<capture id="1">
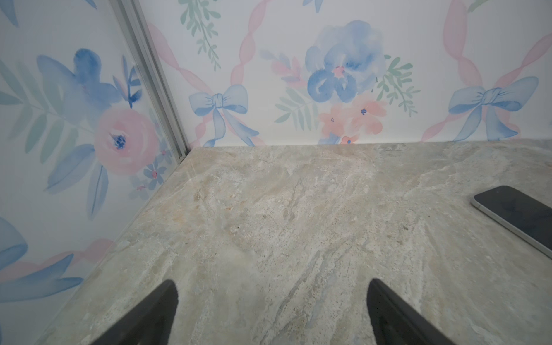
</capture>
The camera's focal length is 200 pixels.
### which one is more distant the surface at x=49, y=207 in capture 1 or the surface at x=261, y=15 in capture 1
surface at x=261, y=15 in capture 1

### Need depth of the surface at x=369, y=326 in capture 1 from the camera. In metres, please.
0.189

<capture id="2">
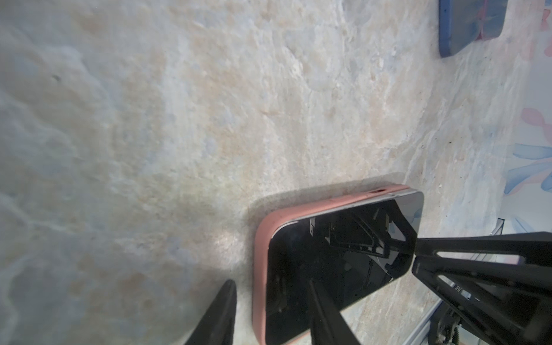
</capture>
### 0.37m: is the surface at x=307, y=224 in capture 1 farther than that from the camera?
No.

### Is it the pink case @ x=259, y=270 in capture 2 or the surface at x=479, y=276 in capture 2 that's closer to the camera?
pink case @ x=259, y=270 in capture 2

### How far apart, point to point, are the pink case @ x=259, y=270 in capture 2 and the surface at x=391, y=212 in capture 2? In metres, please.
0.103

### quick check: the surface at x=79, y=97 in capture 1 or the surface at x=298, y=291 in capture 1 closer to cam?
surface at x=298, y=291 in capture 1

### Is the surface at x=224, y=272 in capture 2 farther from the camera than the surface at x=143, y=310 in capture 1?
Yes.

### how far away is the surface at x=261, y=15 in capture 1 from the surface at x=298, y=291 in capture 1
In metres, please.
0.426

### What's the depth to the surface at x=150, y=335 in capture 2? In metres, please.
0.078

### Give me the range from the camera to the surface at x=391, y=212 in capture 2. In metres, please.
0.141

